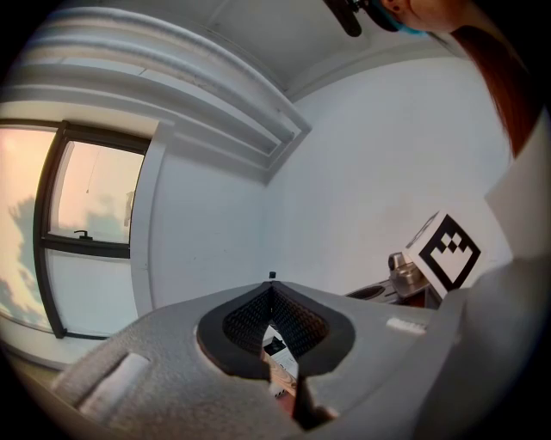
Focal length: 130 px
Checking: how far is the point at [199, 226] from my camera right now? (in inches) 33.9
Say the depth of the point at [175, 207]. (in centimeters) 74.7
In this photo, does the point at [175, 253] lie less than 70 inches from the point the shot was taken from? yes
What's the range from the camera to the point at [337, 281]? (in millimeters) 749
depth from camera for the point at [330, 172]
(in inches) 34.5
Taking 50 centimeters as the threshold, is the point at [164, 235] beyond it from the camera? yes
